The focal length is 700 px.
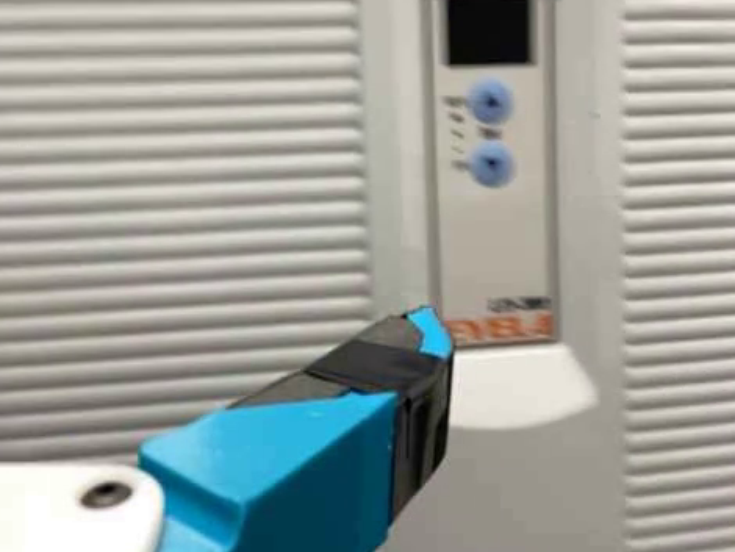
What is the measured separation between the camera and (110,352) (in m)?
0.213

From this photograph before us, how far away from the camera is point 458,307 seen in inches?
9.04

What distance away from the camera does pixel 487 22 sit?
219mm

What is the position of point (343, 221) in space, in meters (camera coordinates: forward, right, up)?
(0.218, -0.008, 0.017)

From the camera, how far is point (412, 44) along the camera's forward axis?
0.214 meters

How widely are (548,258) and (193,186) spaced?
0.115m

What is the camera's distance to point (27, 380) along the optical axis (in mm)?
210

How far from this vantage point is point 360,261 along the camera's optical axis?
0.723 feet

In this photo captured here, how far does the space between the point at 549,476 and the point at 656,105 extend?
0.408 feet

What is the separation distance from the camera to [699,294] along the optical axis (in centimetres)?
24.1

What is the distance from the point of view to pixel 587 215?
0.761 feet

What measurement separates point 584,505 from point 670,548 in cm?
3.6

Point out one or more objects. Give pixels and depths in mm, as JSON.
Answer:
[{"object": "door", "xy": [154, 182], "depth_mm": 208}, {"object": "control panel", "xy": [493, 236], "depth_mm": 229}]

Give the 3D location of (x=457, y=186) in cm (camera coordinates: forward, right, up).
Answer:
(22.4, 2.8, 2.8)

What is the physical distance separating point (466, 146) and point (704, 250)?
87mm
